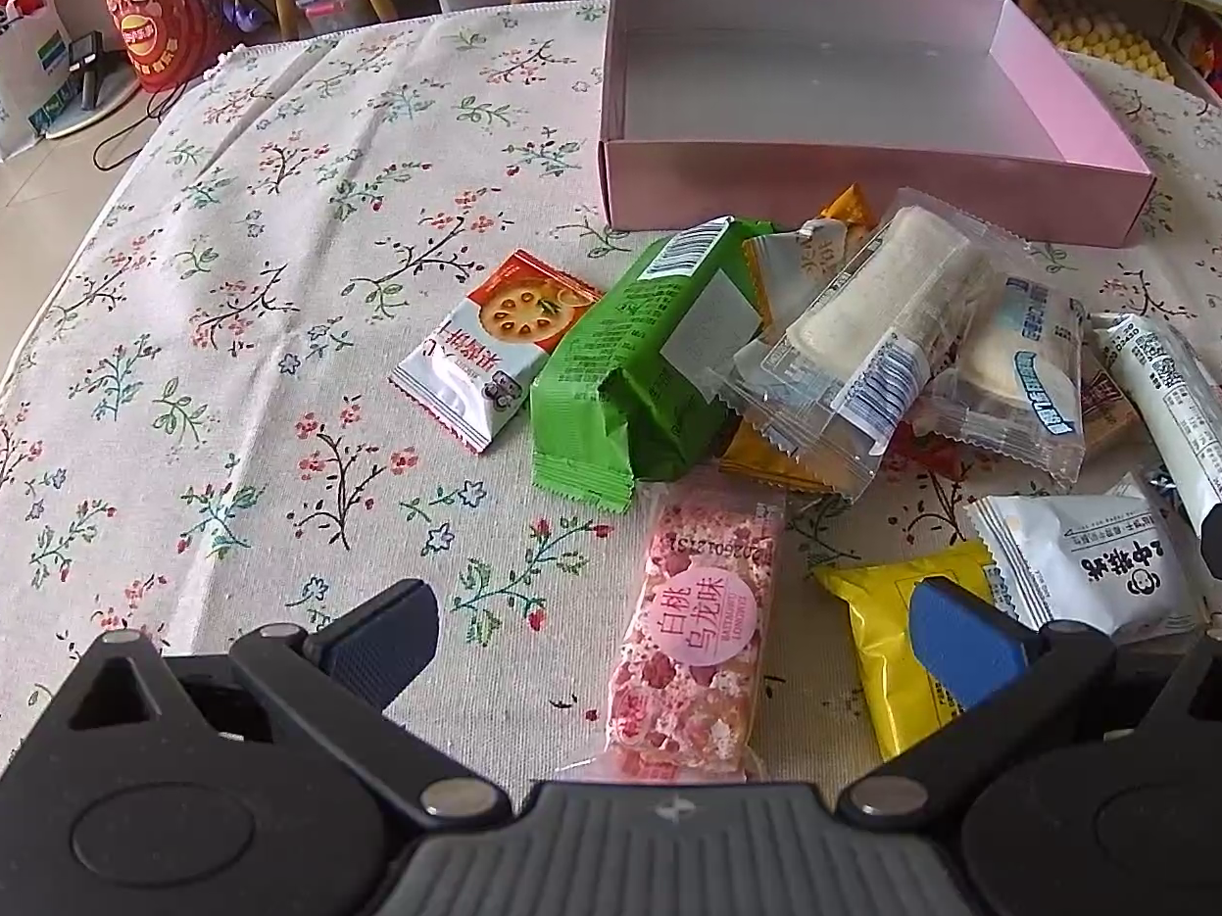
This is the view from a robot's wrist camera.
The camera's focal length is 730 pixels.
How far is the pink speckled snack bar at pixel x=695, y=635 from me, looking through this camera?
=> 182 mm or so.
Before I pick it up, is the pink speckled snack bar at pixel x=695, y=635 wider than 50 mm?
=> no
